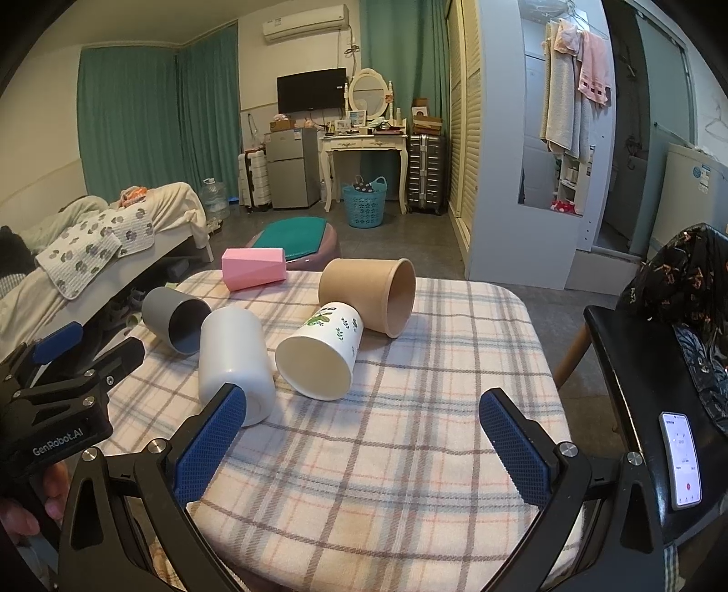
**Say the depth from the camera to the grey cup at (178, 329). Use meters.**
It's 0.314 m away.

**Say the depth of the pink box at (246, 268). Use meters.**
It's 0.398 m away.

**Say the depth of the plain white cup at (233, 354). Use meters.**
It's 0.213 m away.

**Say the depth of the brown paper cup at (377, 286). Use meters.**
It's 0.280 m away.

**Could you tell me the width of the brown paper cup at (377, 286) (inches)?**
My estimate is 2.9 in.

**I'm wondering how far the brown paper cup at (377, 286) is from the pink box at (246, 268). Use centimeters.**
Straight line: 22.9 cm.

